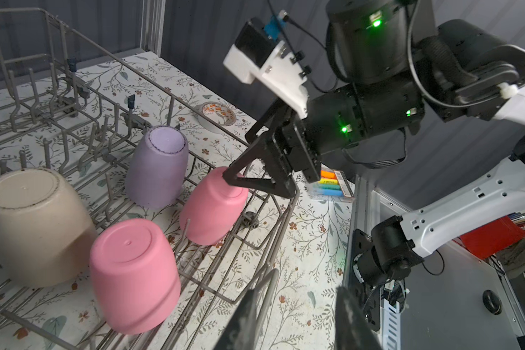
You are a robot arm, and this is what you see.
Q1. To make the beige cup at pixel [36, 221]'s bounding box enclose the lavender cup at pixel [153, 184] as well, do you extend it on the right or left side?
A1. Right

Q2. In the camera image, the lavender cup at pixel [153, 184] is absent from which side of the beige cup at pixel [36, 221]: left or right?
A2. Left

